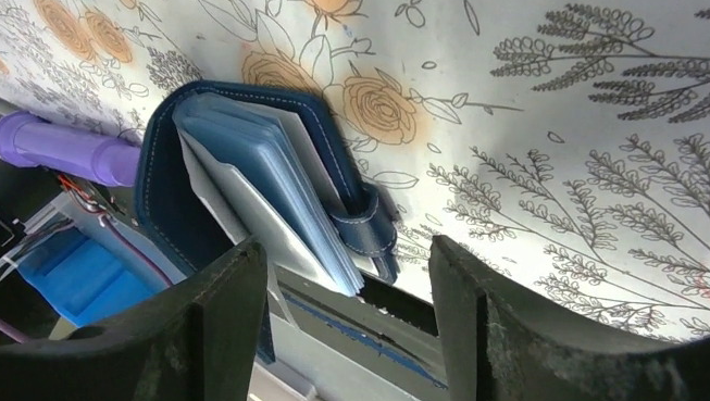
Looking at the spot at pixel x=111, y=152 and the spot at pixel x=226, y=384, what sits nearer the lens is the spot at pixel x=226, y=384.
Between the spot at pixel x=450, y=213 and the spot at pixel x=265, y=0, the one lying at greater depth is the spot at pixel x=450, y=213.
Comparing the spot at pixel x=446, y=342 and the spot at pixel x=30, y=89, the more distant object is the spot at pixel x=30, y=89.
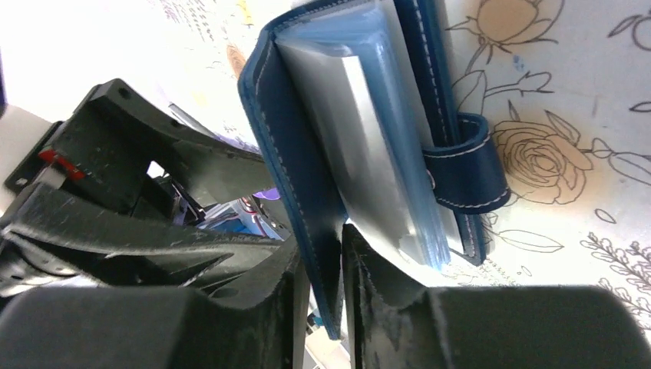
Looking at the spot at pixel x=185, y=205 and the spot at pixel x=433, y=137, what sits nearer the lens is the spot at pixel x=433, y=137.
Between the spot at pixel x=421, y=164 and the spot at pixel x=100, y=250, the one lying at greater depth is the spot at pixel x=100, y=250.
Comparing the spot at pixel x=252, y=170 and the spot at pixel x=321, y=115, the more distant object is the spot at pixel x=252, y=170.
